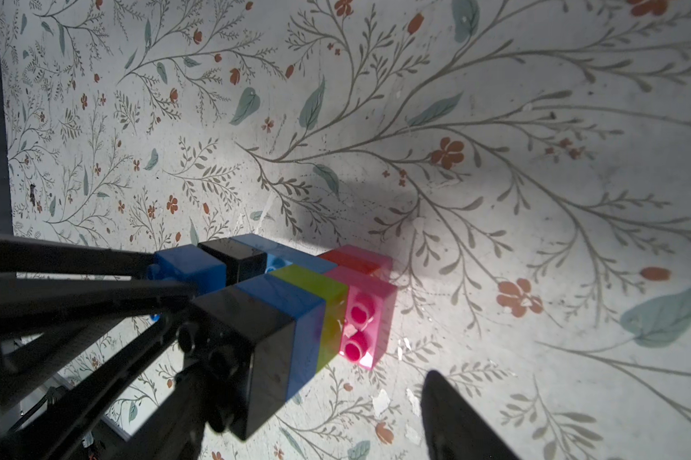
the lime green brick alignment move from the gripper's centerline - left by 0.012 m and up by 0.010 m
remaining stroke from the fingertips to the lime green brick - 0.041 m
